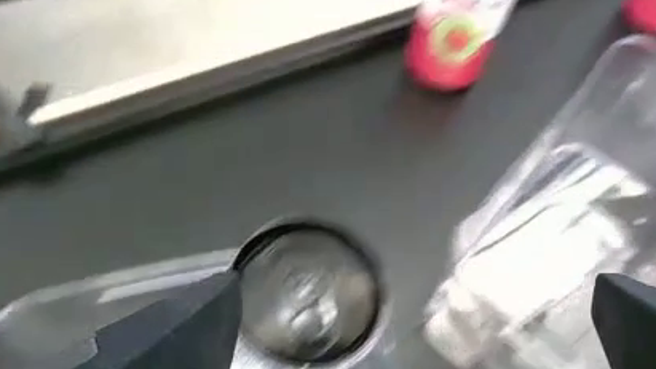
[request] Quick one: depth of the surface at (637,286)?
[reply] Approx. 9.0 centimetres
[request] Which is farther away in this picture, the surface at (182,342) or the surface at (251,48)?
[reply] The surface at (251,48)
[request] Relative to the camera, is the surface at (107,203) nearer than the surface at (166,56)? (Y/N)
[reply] Y
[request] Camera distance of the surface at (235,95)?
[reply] Approx. 43.6 centimetres
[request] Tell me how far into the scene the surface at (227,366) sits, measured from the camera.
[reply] Approx. 10.0 centimetres
